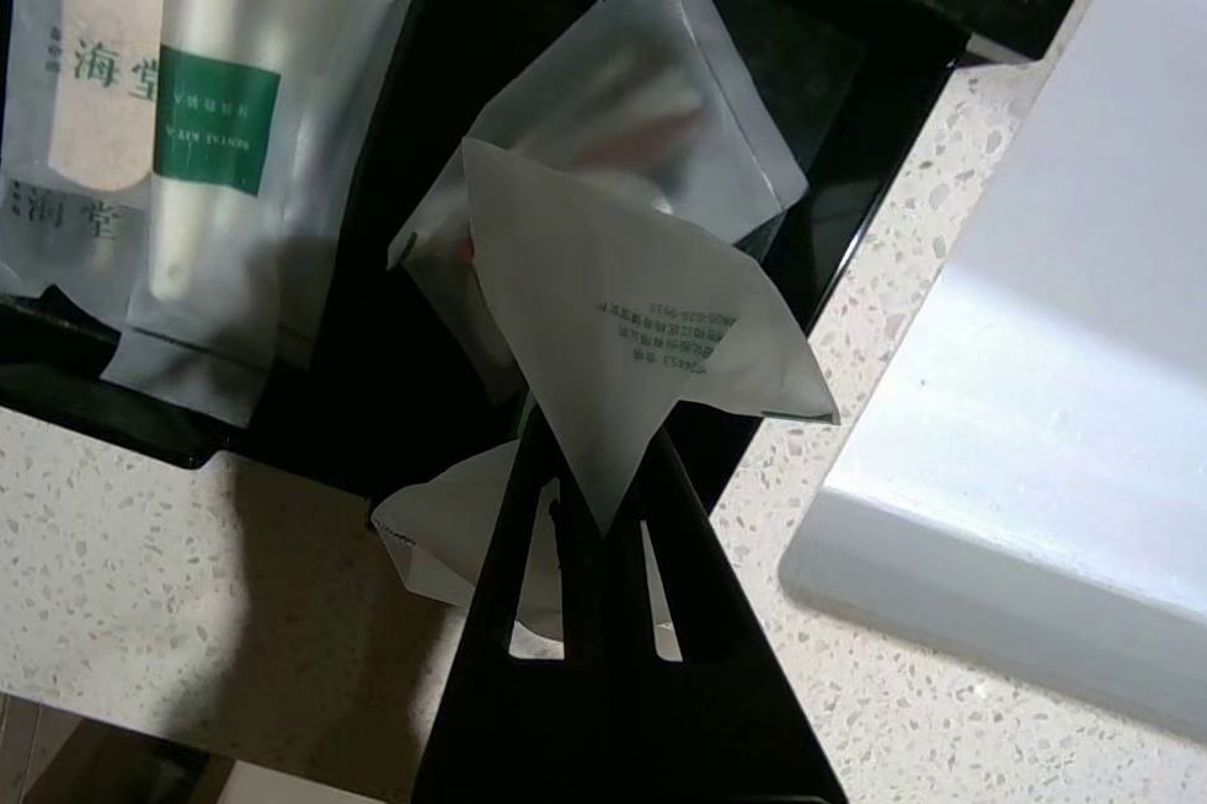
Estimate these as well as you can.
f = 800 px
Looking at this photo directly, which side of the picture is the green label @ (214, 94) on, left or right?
Left.
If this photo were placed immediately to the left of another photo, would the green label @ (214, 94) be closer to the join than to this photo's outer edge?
No.
